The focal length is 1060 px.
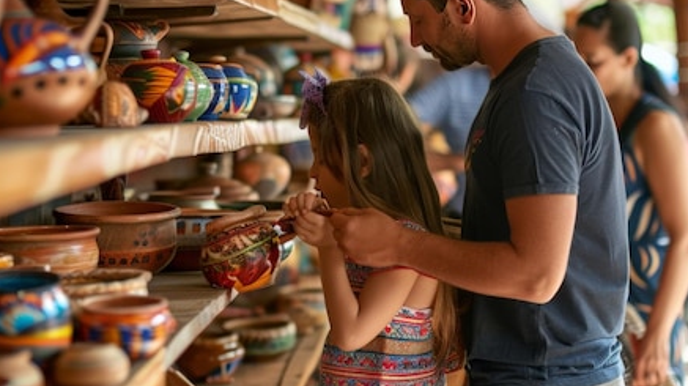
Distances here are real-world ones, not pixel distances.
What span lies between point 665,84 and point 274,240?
1.74 m

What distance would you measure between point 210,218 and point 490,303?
2.14 ft

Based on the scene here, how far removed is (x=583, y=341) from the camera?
7.07 ft

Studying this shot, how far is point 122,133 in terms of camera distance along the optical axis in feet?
4.76

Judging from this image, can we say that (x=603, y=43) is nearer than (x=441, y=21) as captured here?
No

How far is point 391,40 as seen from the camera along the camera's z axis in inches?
242

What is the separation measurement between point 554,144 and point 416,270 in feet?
1.24

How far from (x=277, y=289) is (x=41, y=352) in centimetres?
269

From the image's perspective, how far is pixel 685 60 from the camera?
754 cm

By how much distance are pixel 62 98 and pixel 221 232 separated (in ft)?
3.16

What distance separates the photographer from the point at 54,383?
1.33m

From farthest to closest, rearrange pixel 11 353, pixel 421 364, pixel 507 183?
pixel 421 364, pixel 507 183, pixel 11 353

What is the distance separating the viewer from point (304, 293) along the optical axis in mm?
3913

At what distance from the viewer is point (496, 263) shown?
6.45 ft

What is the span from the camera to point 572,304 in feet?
7.02

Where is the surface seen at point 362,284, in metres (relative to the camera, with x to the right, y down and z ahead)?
(0.04, 0.20, 2.29)

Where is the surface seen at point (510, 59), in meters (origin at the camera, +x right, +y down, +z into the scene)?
(0.34, -0.27, 2.15)

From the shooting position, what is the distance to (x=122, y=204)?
231 centimetres

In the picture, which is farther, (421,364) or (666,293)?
(666,293)

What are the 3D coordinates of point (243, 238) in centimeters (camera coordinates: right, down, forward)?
(-21, 9, 215)

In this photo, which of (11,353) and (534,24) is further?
(534,24)

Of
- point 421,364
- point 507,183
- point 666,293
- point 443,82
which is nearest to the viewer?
point 507,183

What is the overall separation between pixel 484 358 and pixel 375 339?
258mm
